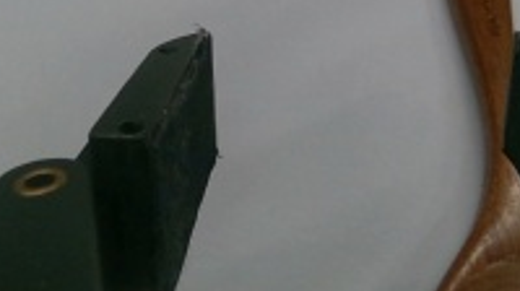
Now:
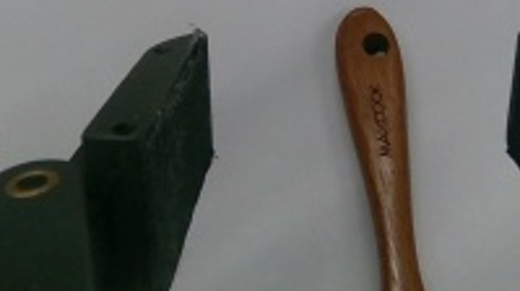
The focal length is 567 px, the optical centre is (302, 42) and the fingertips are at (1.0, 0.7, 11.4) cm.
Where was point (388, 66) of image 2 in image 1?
out of view
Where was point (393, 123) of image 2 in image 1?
[501, 10]
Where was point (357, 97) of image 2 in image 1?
out of view
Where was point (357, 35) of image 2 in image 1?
out of view
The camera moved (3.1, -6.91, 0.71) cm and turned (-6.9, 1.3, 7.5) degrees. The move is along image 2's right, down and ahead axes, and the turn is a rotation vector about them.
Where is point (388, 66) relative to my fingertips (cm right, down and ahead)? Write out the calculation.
Same point in image 1: out of view, so can't triangulate
Depth: about 19.5 cm
Right of the camera = (x - centre x) * depth / focal length = (388 - 302) * 19.5 / 567 = 3.0 cm
Down from the camera = (y - centre y) * depth / focal length = (66 - 42) * 19.5 / 567 = 0.8 cm
Offset = (right, down, depth) - fingertips = (3.0, 0.8, 19.5) - (1.0, 0.7, 11.4) = (2.0, 0.1, 8.1) cm
Between the fingers? no
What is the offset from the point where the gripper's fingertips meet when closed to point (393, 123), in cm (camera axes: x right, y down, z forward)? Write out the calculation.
Same point in image 1: (501, 10)
Lens distortion: small
Corrected for the turn = (501, 10) rotated by (6.9, -1.3, -7.5) degrees = (480, -84)
Shift in y = -84 - 123 = -207 px
Pixels from centre = -84 - 42 = -126 px
Depth = (focal length * move down - pixels from centre * move ahead) / shift = (567 * (-6.91) - (-126) * 0.71) / (-207) = (-3917.97 - (-89.46)) / (-207) = -3828.51 / (-207) = 18.5 cm
Right of the camera = (x - centre x) * depth / focal length = (393 - 302) * 18.5 / 567 = 3.0 cm
Down from the camera = (y - centre y) * depth / focal length = (123 - 42) * 18.5 / 567 = 2.6 cm
Offset = (right, down, depth) - fingertips = (3.0, 2.6, 18.5) - (1.0, 0.7, 11.4) = (2.0, 1.9, 7.1) cm
Between the fingers? no
